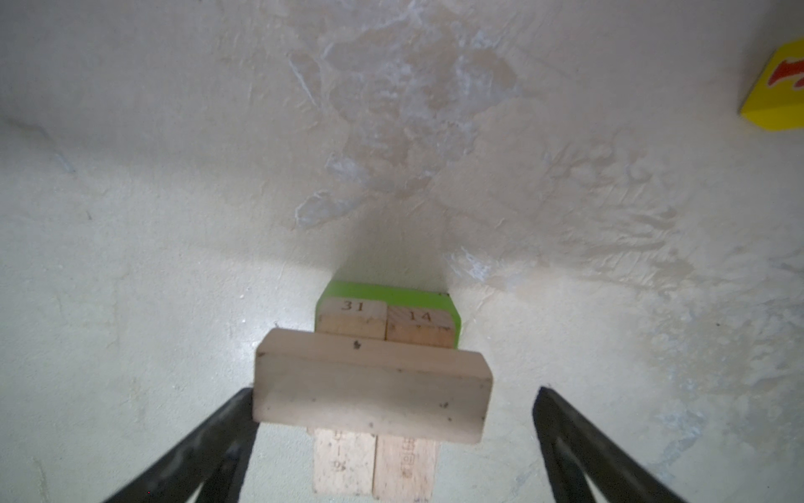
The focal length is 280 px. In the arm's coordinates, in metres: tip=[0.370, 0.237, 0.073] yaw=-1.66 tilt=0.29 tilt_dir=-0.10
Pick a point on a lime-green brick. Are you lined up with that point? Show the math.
Lime-green brick: at (387, 290)
Where the gripper would land: (394, 409)
Offset right in the picture: about -0.003 m
Offset up in the picture: about 0.023 m
Picture right, in the arm's axes = (cos(yaw), sin(yaw)) = (cos(-1.66), sin(-1.66)) = (-0.089, -0.996)
Picture up, in the arm's axes = (-sin(yaw), cos(yaw)) = (0.996, -0.089)
Move = offset right * picture right + offset up * picture up = -0.003 * (-0.089, -0.996) + 0.023 * (0.996, -0.089) = (0.023, 0.001) m
Goal = tip + move = (0.370, 0.237) + (0.023, 0.001) = (0.393, 0.238) m
Distance to move = sqrt(0.023^2 + 0.001^2) = 0.023 m
Lined up (within 0.02 m)? 0.023 >= 0.02, so no
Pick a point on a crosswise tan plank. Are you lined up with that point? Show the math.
Crosswise tan plank: at (374, 386)
Where the gripper would land: (394, 409)
Offset right in the picture: about -0.007 m
Offset up in the picture: about 0.010 m
Picture right, in the arm's axes = (cos(yaw), sin(yaw)) = (cos(-1.66), sin(-1.66)) = (-0.089, -0.996)
Picture up, in the arm's axes = (-sin(yaw), cos(yaw)) = (0.996, -0.089)
Move = offset right * picture right + offset up * picture up = -0.007 * (-0.089, -0.996) + 0.010 * (0.996, -0.089) = (0.011, 0.006) m
Goal = tip + move = (0.370, 0.237) + (0.011, 0.006) = (0.381, 0.243) m
Distance to move = sqrt(0.011^2 + 0.006^2) = 0.013 m
Lined up (within 0.02 m)? 0.013 < 0.02, so yes
